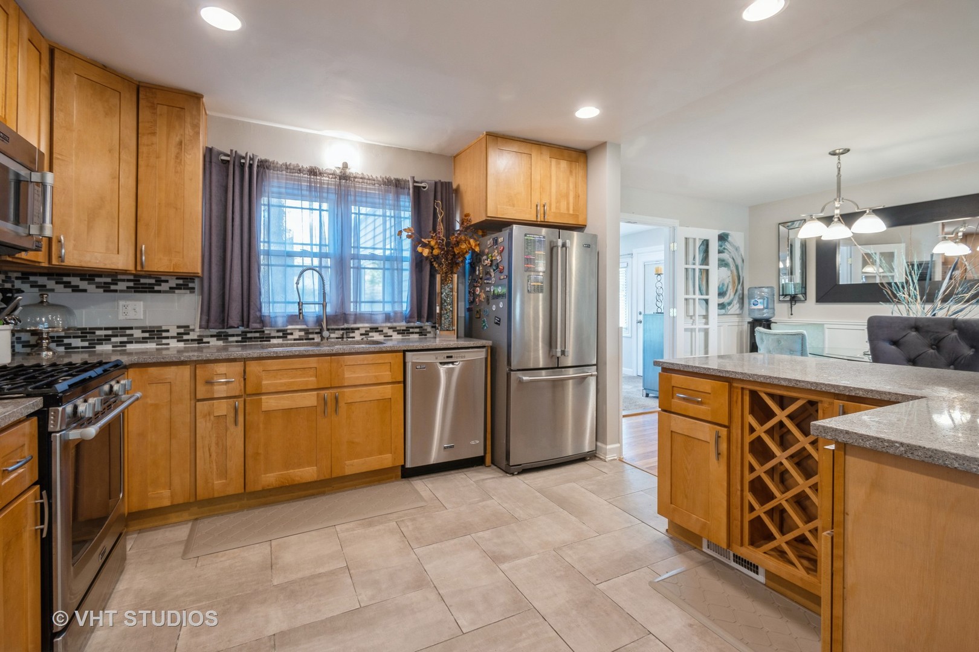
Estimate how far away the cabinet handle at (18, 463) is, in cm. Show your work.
Opposite edges: (4, 472), (33, 456)
True size ≈ 8.9 cm
Size in the image = √((33 − 4)² + (472 − 456)²) = 33 px
Focal length ≈ 410 px
Depth = focal length × true size ÷ size in the image = 410 × 8.9 ÷ 33 = 110.6 cm
